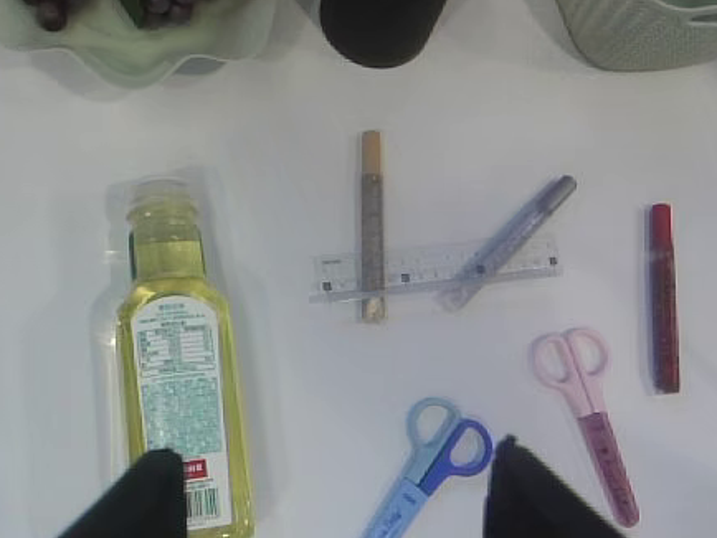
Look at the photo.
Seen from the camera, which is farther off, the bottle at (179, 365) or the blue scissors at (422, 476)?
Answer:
blue scissors
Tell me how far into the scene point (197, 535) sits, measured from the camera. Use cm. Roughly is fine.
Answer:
39
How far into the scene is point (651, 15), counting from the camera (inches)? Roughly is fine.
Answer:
21
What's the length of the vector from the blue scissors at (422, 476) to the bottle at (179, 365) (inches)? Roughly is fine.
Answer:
6
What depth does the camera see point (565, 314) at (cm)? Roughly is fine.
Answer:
53
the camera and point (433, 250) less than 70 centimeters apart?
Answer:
Yes.
